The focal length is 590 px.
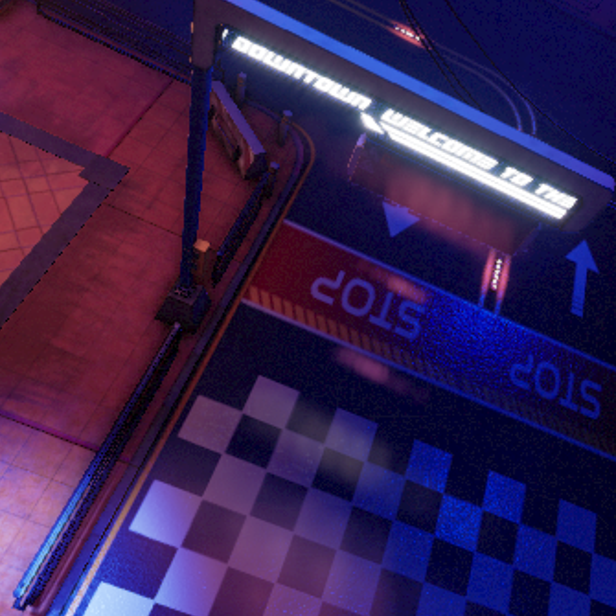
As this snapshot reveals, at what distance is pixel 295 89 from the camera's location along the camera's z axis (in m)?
17.5

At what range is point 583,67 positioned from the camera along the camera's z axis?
21944mm

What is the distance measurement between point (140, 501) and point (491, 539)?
6.99 m

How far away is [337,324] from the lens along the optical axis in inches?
540

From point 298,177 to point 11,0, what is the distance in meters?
8.27

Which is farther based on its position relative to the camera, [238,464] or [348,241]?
[348,241]

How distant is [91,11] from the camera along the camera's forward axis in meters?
17.1

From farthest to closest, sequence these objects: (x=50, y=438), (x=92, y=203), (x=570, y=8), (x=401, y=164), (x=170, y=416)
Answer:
(x=570, y=8)
(x=92, y=203)
(x=170, y=416)
(x=50, y=438)
(x=401, y=164)

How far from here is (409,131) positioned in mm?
7142

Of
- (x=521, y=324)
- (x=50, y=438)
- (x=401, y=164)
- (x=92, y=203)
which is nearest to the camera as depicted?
(x=401, y=164)

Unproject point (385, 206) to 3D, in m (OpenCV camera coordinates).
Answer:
(2.18, -2.73, 15.91)

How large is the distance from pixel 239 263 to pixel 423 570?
7.66 m

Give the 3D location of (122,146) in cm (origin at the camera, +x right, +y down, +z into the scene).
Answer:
(-426, -381, 1477)

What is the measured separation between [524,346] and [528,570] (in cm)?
544

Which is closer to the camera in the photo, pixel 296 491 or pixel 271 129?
pixel 296 491

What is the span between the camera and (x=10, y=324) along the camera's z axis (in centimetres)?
1202

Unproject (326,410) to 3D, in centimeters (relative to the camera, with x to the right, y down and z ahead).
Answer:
(46, 221, 1256)

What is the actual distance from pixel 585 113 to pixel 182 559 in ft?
64.0

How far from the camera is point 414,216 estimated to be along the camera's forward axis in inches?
629

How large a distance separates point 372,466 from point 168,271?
6.06 m

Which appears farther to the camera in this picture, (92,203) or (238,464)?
(92,203)

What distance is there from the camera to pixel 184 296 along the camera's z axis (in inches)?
477

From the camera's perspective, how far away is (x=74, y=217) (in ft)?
44.2
